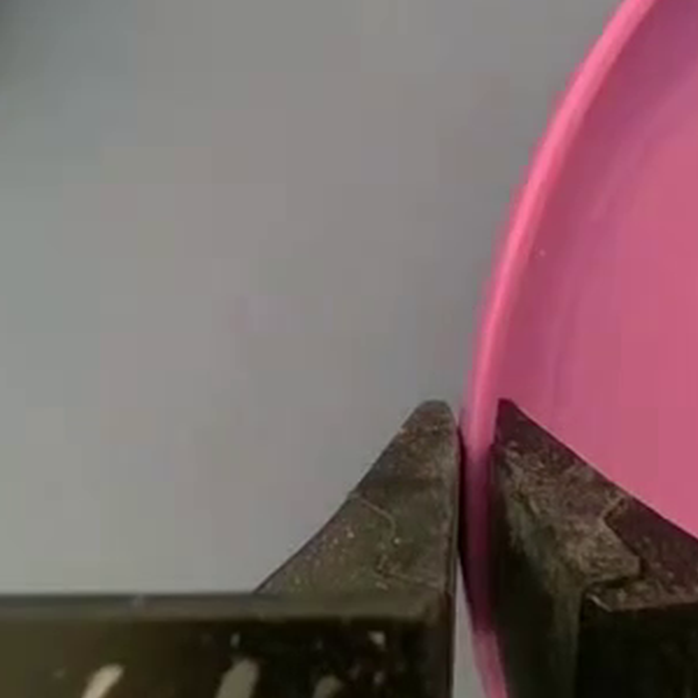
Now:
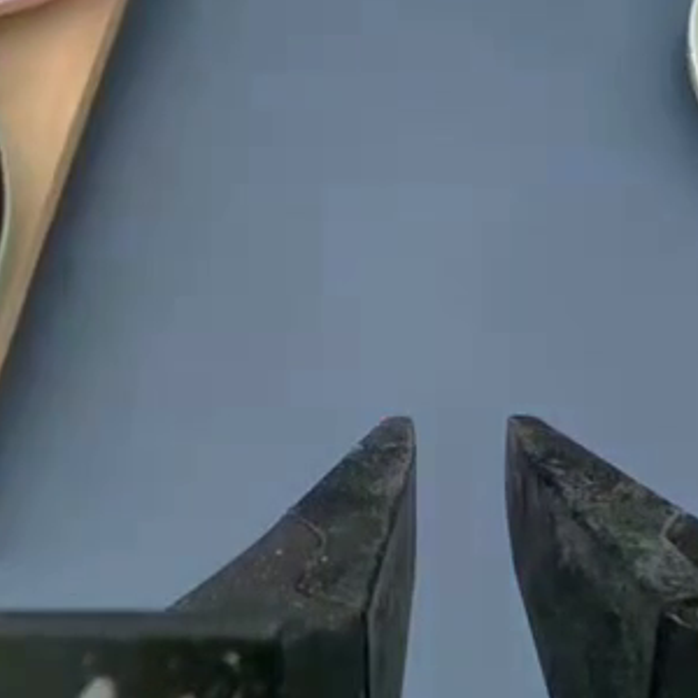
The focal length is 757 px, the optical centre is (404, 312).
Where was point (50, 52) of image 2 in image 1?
out of view
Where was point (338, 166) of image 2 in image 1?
out of view
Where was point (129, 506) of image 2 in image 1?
[113, 24]
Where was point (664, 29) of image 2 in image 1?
out of view
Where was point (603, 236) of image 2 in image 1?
out of view
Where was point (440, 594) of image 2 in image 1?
[468, 94]
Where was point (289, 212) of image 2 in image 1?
out of view
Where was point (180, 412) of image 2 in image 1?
out of view
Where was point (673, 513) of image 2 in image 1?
on the gripper
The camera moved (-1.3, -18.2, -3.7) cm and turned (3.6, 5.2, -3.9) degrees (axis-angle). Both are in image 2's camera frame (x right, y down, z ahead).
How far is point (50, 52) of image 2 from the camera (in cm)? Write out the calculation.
Match in image 1: out of view, so can't triangulate
Depth by eye ≈ 32.7 cm
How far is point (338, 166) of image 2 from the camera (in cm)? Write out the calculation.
Match in image 1: out of view, so can't triangulate
Depth by eye ≈ 37.5 cm
